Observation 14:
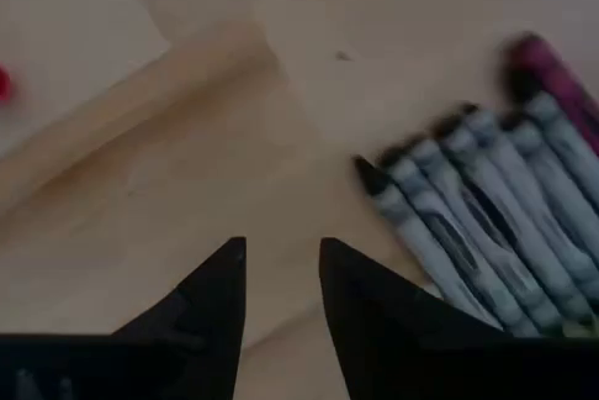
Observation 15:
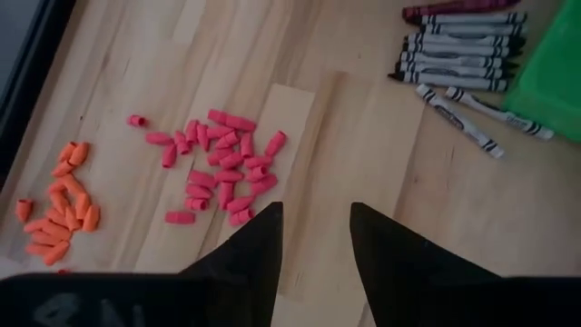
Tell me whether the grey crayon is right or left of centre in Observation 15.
Right
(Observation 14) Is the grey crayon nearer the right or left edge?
Right
